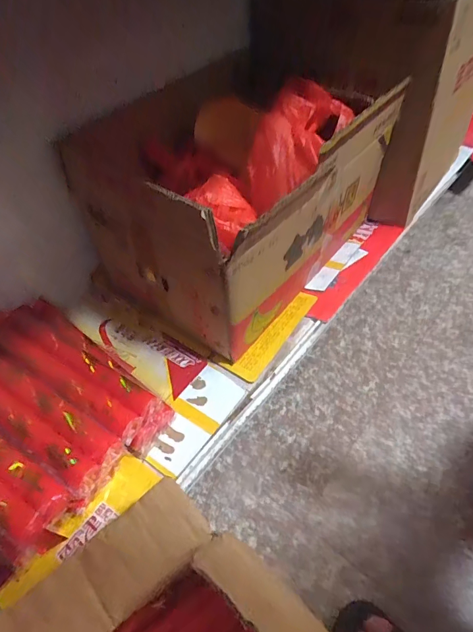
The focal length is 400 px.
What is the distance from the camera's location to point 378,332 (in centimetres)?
78.7

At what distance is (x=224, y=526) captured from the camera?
22.67 inches

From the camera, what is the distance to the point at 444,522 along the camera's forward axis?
578 millimetres

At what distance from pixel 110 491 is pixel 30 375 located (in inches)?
7.21

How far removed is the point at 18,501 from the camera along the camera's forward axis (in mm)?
431

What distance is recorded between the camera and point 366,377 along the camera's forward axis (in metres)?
0.725

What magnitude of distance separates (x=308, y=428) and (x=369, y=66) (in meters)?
0.653

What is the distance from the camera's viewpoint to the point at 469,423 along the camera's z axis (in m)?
0.670

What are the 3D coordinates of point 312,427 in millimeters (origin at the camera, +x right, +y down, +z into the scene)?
(126, 185, 670)

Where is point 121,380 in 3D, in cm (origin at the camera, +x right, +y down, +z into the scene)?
(-14.9, 8.4, 52.5)

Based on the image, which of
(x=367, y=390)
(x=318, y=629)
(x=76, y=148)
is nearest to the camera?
(x=318, y=629)

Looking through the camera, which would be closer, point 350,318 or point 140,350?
point 140,350

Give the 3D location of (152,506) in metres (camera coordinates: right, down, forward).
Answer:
(-0.079, 0.180, 0.382)

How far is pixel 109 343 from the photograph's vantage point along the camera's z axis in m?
0.640

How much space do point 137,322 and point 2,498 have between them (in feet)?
1.062

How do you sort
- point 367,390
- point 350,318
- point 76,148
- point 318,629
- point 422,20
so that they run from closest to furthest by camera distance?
point 318,629
point 76,148
point 422,20
point 367,390
point 350,318

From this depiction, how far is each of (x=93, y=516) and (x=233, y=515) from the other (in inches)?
8.03

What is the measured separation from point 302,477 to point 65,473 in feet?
1.124

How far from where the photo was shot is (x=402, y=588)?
0.528 m

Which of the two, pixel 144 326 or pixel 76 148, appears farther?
pixel 144 326

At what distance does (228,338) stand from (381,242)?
1.310 feet

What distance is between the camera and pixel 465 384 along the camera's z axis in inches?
28.19
